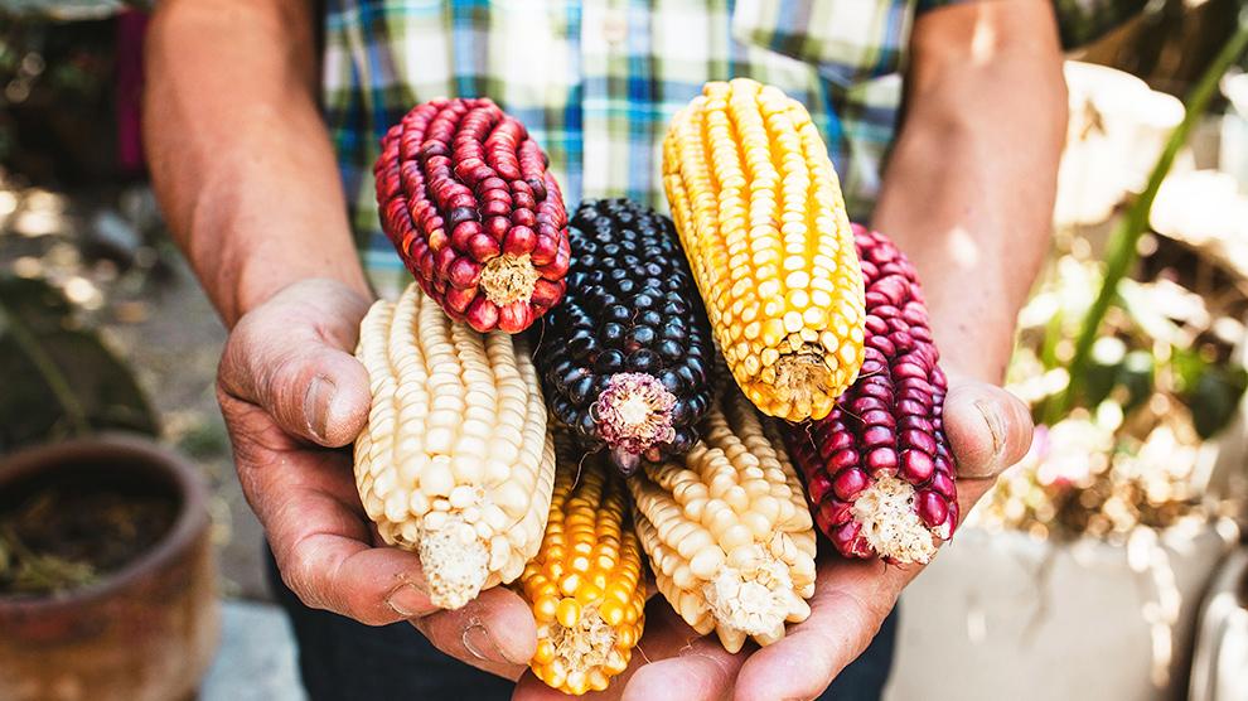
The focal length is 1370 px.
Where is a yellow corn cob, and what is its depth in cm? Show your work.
Pixel: (767, 245)
Endpoints: (721, 83), (817, 416)
Apparent size = sqrt((817 - 721)^2 + (416 - 83)^2) = 347 px
Actual size ≈ 12.0 cm
Distance from the camera = focal length * actual size / apparent size = 1370 * 12.0 / 347 = 47.4 cm
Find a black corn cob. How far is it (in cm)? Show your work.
Pixel: (628, 338)
Endpoints: (618, 199), (635, 467)
Apparent size = sqrt((635 - 618)^2 + (467 - 199)^2) = 269 px
Actual size ≈ 9.0 cm
Distance from the camera = focal length * actual size / apparent size = 1370 * 9.0 / 269 = 45.8 cm
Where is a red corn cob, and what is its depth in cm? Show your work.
Pixel: (885, 429)
Endpoints: (878, 555), (890, 242)
Apparent size = sqrt((890 - 878)^2 + (555 - 242)^2) = 313 px
Actual size ≈ 10.5 cm
Distance from the camera = focal length * actual size / apparent size = 1370 * 10.5 / 313 = 46.0 cm
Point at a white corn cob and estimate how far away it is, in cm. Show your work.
Pixel: (451, 446)
Endpoints: (414, 285), (484, 588)
Apparent size = sqrt((484 - 414)^2 + (588 - 285)^2) = 311 px
Actual size ≈ 10.1 cm
Distance from the camera = focal length * actual size / apparent size = 1370 * 10.1 / 311 = 44.5 cm
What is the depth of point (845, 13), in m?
0.643
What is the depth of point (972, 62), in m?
0.666
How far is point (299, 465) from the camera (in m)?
0.507
